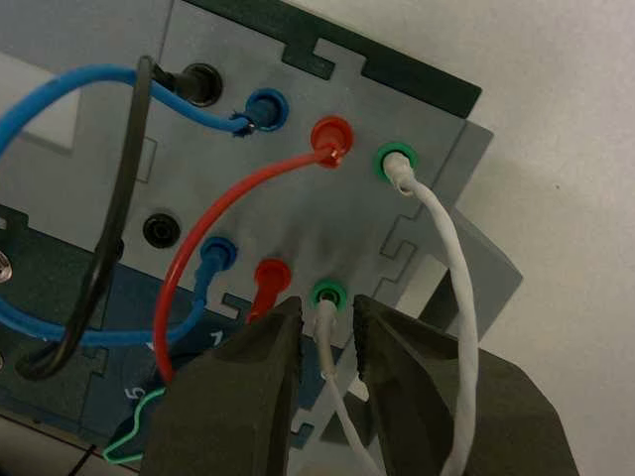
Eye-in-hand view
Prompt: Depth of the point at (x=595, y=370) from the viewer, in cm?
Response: I'd say 25.5 centimetres.

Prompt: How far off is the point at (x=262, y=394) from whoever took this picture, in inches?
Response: I'd estimate 2.5 inches.

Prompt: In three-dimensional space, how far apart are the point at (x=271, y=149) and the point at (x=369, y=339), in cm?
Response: I get 6.6 centimetres.

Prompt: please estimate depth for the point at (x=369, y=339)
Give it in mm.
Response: Depth: 102 millimetres.

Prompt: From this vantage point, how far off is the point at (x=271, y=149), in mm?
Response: 132 millimetres or so.

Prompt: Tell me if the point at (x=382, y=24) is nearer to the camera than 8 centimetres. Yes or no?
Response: No

